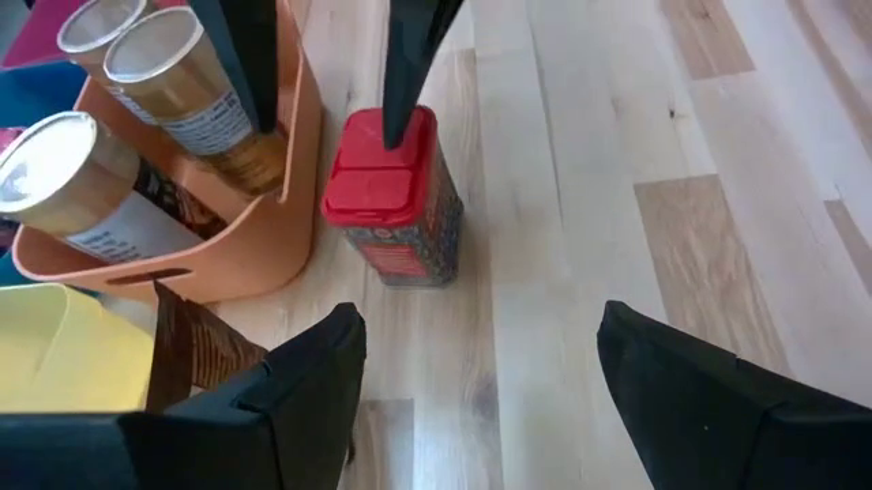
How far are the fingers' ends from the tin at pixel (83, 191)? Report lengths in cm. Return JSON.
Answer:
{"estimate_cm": 20.3}
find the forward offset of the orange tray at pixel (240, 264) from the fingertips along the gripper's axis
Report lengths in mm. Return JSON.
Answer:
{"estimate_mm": 120}
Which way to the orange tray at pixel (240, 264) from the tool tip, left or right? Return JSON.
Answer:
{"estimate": "left"}
